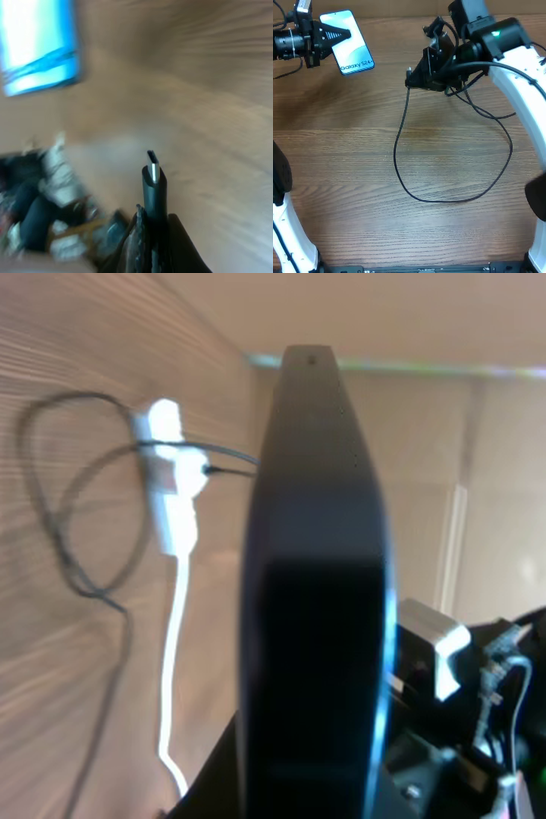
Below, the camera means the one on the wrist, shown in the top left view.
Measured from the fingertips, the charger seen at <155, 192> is 20 millimeters away.
